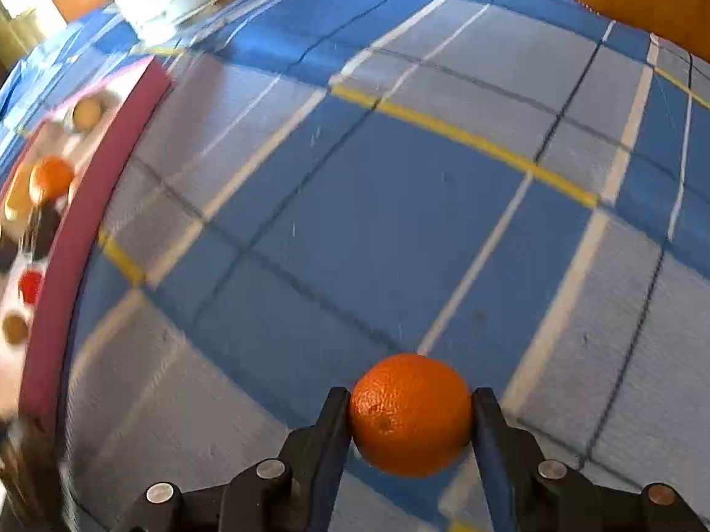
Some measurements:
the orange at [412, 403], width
1.4 in.
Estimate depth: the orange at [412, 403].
3.9 in.
